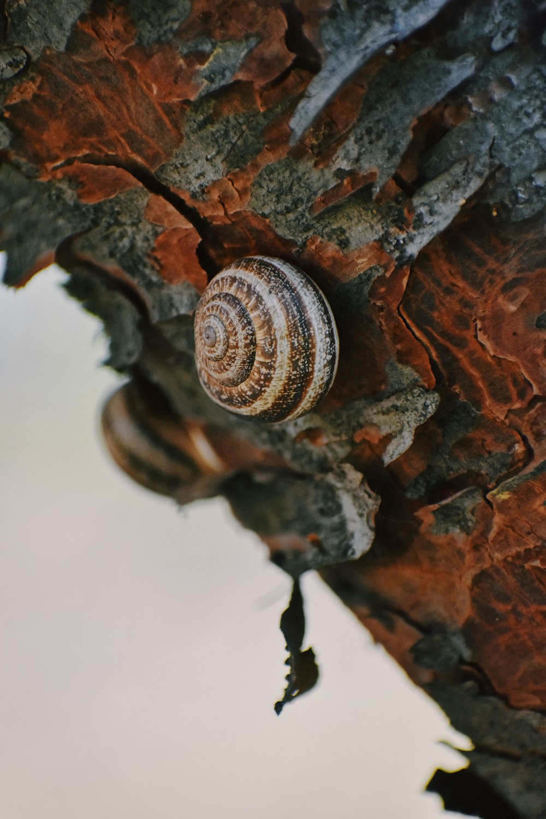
- Checking: how far is point (497, 236) from my camera right now?
A) 1.7 cm B) 6.5 cm C) 3.3 cm
- B) 6.5 cm
- Does the snail shell at (177, 447) or the brown striped shell at (265, 340) sit farther from the camera?
A) the brown striped shell B) the snail shell
- B) the snail shell
- I want to know how far point (460, 337) is from the camera.
A) 6.8 cm B) 14.8 cm C) 3.1 cm D) 32.0 cm
- A) 6.8 cm
